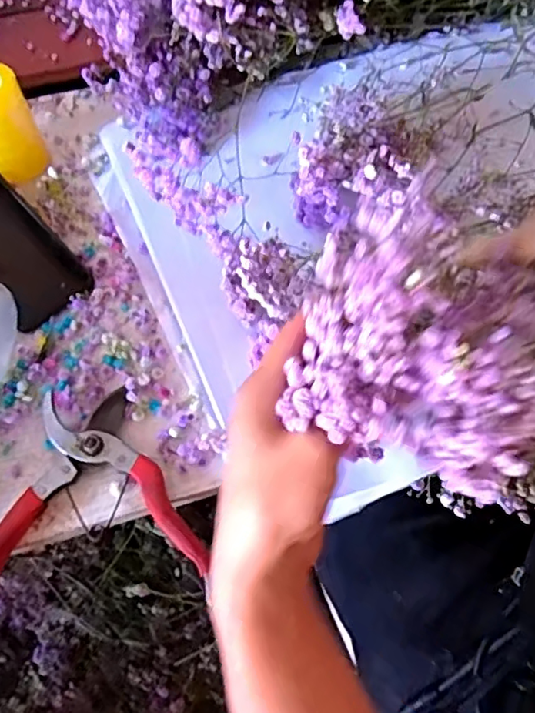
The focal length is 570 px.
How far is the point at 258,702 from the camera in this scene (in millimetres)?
263

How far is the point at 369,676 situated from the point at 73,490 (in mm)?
267

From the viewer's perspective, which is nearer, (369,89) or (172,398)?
(172,398)

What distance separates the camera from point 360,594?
46.9cm

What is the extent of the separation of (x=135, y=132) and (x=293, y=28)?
19.1cm

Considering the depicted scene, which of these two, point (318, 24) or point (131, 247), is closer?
point (131, 247)

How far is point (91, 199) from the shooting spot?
1.812 feet

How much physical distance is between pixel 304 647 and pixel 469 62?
0.598 meters

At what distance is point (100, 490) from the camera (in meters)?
0.416

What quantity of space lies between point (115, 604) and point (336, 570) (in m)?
0.389

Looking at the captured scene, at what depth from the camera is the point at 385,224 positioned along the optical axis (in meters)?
0.280

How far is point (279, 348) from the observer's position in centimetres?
31.2

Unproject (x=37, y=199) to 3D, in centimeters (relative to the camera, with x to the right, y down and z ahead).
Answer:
(-22.0, -15.0, 54.6)

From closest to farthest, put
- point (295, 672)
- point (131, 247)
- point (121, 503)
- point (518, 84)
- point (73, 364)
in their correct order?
point (295, 672), point (121, 503), point (73, 364), point (131, 247), point (518, 84)

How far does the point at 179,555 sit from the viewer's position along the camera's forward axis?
81.9cm

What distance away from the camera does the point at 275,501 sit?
272mm

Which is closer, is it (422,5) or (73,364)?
(73,364)

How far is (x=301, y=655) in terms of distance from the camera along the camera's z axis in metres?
0.278

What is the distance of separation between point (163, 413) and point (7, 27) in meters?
0.567

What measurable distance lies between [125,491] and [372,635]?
0.224 metres

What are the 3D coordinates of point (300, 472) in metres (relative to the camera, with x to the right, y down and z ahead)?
(0.016, 0.055, 0.273)

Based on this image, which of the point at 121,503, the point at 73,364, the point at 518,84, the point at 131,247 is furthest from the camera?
the point at 518,84

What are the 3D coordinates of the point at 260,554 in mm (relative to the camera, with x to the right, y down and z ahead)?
(-3, 92, 270)
